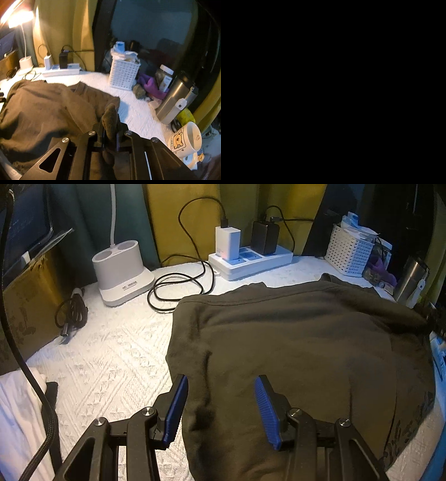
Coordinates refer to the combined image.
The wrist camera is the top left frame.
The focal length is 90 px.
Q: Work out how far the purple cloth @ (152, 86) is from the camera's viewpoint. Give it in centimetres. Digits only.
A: 28.3
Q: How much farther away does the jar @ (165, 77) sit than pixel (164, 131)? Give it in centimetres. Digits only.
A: 7.2
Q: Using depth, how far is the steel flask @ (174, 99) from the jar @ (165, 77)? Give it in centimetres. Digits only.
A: 14.6
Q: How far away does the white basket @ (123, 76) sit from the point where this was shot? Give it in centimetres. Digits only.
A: 29.5
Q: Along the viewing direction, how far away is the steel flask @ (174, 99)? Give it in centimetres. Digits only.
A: 17.7
